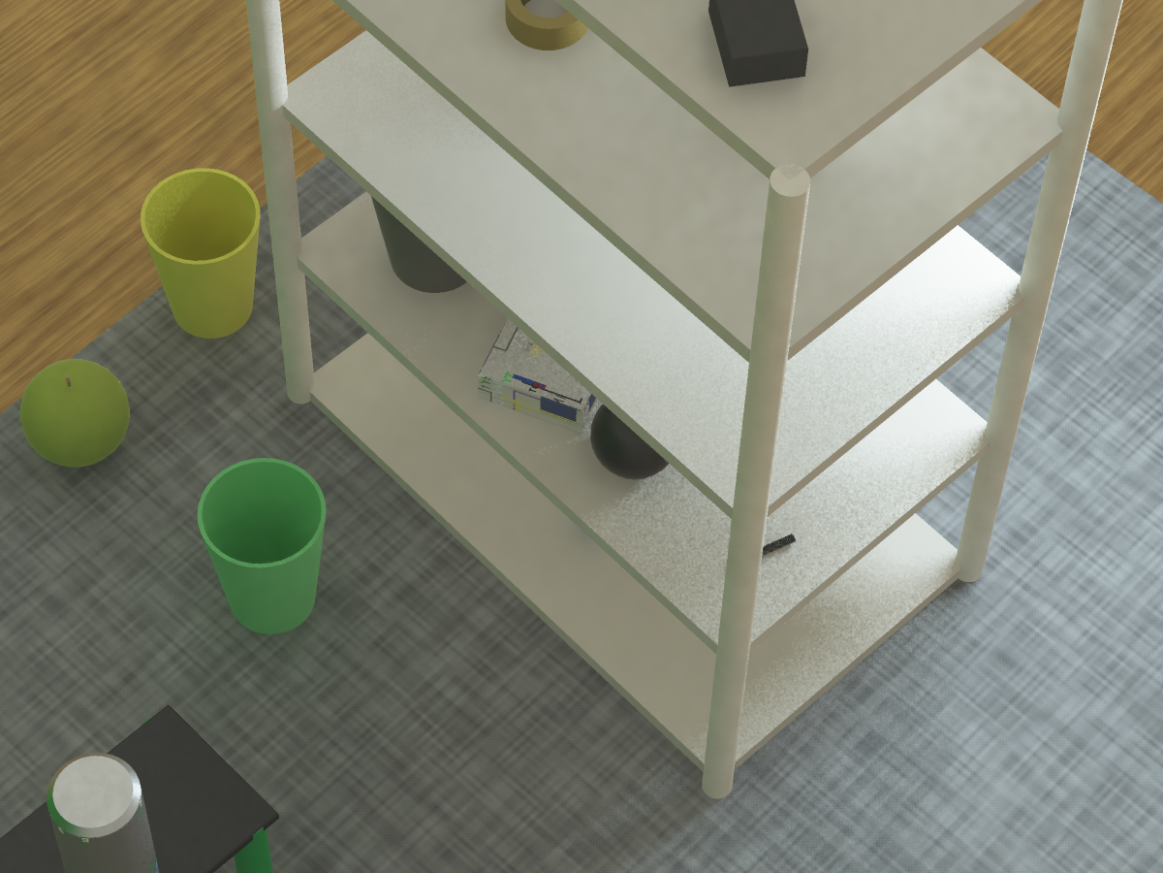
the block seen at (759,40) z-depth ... 1.6 m
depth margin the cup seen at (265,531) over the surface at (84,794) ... 0.4 m
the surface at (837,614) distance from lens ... 2.2 m
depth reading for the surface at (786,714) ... 2.1 m
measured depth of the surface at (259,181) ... 3.1 m
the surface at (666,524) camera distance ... 2.0 m
